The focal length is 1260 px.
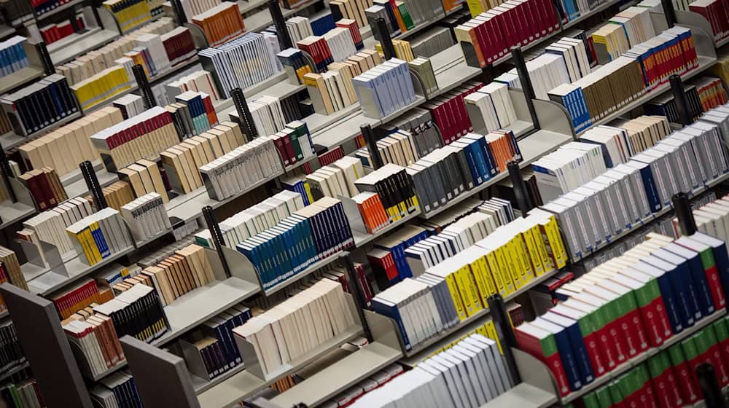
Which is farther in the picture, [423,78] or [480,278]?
[423,78]

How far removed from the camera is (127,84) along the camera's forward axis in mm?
11625

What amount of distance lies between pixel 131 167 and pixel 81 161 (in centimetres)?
81

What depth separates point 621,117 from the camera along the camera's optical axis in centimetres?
1034

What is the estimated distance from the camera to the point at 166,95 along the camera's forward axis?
11.7m

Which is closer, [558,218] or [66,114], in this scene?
[558,218]

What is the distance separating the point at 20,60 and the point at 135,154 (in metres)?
2.14

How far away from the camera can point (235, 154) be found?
9.70 m

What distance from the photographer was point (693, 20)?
10.2m

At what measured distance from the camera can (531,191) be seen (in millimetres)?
9570

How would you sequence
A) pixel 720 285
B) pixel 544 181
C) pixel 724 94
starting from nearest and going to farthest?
pixel 720 285 → pixel 544 181 → pixel 724 94

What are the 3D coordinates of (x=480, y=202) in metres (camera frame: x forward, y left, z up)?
(9.45, -0.87, 0.01)

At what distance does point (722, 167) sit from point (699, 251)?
1.79m

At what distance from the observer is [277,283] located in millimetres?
8797

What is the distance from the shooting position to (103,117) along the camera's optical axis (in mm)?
10742

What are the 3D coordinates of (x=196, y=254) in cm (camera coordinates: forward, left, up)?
(900, 120, -36)

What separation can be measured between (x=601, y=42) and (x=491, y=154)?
1677 millimetres

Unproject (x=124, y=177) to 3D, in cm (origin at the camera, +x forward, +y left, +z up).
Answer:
(999, 191, 21)

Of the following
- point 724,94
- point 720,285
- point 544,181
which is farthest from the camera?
point 724,94

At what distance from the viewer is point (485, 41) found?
10.4 m

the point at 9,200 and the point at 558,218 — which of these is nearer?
the point at 558,218

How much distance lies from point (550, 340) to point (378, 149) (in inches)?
124

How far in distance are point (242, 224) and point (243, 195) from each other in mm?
1073
